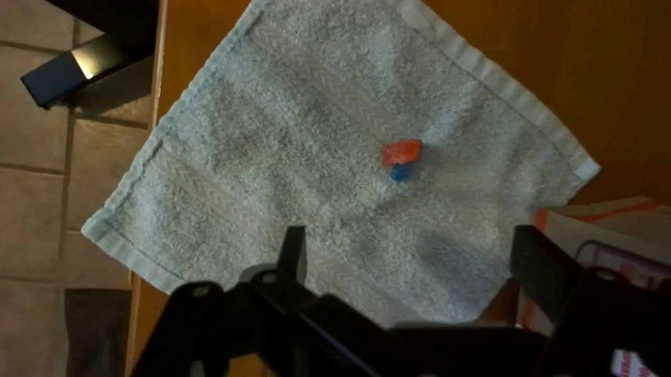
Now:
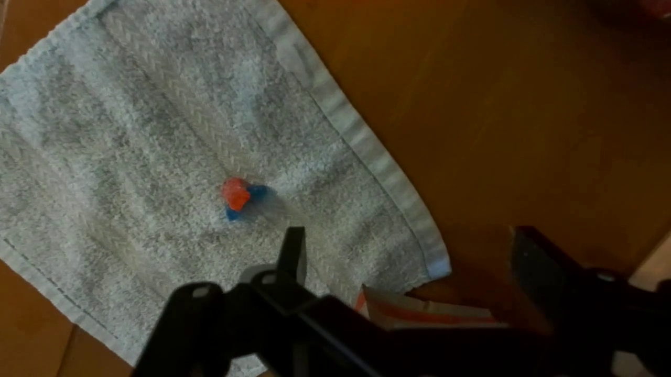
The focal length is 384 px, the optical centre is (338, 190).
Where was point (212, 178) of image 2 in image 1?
[370, 151]
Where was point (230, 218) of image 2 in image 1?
[398, 182]
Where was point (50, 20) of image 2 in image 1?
[205, 52]
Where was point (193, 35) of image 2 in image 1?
[330, 24]
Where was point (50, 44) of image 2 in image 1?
[209, 71]
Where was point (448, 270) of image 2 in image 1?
[596, 170]
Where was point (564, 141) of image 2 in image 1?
[648, 21]
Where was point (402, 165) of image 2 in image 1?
[528, 85]
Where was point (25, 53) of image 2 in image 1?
[187, 87]
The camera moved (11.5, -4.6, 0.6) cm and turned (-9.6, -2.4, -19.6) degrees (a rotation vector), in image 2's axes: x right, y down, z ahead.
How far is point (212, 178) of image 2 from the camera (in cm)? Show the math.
Same point in image 1: (370, 151)
Lens distortion: small
Without the rotation = (370, 151) rotated by (9.6, 2.4, 19.6) degrees = (410, 102)
Parallax in x = 410 - 212 = 198 px
Pixels from centre = 410 - 338 = 72 px
Depth = (focal length * move right - pixels from centre * move ahead) / parallax = (384 * 11.5 - 72 * 0.6) / 198 = (4416 - 43.2) / 198 = 4372.8 / 198 = 22.1 cm
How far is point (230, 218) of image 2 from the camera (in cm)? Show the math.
Same point in image 1: (398, 182)
Lens distortion: small
Without the rotation = (398, 182) rotated by (9.6, 2.4, 19.6) degrees = (425, 142)
Parallax in x = 425 - 230 = 195 px
Pixels from centre = 425 - 338 = 87 px
Depth = (focal length * move right - pixels from centre * move ahead) / parallax = (384 * 11.5 - 87 * 0.6) / 195 = (4416 - 52.2) / 195 = 4363.8 / 195 = 22.4 cm
